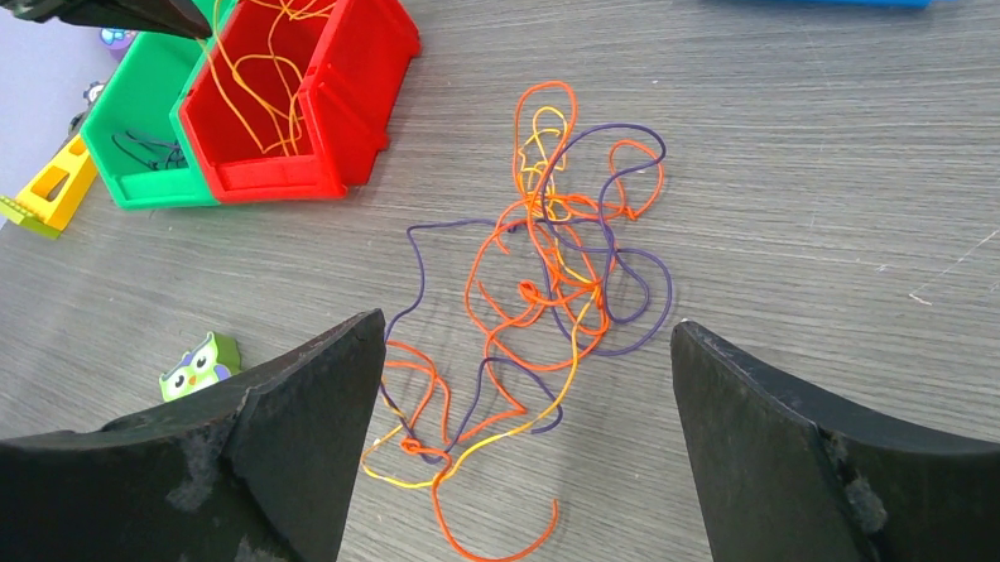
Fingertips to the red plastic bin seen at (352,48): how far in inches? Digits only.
11.5
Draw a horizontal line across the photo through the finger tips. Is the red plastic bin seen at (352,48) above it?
yes
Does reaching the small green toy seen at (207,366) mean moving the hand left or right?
left
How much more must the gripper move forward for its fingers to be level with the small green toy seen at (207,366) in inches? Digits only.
3.4
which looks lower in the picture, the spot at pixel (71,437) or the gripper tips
the spot at pixel (71,437)
